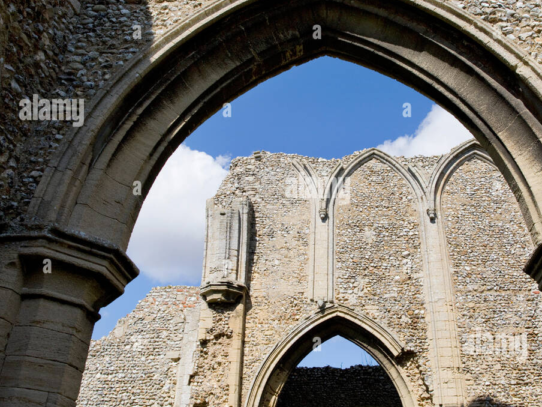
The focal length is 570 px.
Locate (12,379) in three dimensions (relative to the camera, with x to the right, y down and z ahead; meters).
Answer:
(-1.49, 1.01, 3.39)

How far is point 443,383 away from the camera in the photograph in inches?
434

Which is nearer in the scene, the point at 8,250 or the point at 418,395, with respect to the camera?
the point at 8,250

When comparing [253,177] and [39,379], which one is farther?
[253,177]

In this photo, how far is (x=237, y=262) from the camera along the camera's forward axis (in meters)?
12.8

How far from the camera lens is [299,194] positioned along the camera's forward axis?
561 inches

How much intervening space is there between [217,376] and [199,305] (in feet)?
7.11

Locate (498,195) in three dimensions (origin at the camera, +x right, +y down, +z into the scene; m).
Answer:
(5.49, -0.18, 13.33)

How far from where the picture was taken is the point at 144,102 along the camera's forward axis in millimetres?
4474

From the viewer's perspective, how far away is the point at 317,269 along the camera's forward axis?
42.6ft

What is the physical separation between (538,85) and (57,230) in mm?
3493

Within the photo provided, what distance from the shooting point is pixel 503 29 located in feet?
14.3

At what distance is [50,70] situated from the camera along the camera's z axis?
14.5 feet

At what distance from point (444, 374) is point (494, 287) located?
7.68 feet

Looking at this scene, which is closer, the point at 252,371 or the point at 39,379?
the point at 39,379

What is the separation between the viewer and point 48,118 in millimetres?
4252

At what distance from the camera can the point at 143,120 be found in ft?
14.7

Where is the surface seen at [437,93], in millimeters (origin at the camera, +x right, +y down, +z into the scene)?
(1374, -905, 4600)

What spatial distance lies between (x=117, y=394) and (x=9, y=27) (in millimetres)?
10588

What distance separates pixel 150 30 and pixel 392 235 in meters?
9.76

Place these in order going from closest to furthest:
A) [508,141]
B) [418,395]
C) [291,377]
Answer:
[508,141] < [418,395] < [291,377]

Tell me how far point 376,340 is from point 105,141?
9034mm

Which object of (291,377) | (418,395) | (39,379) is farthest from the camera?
(291,377)
